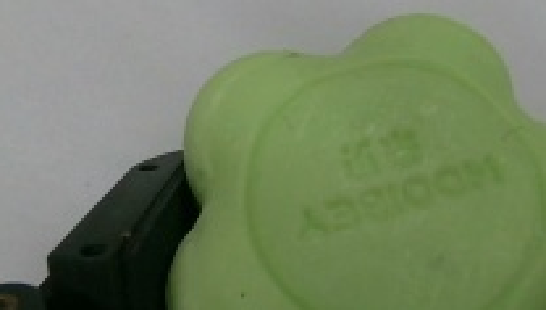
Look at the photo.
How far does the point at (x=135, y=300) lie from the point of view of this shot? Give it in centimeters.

6.9 cm

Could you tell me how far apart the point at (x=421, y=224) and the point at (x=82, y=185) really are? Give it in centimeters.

7.4 cm

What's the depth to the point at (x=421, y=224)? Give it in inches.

2.5 in

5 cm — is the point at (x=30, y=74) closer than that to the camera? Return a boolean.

false

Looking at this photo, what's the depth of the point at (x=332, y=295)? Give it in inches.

2.5 in

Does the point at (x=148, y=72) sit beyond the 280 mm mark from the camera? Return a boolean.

false

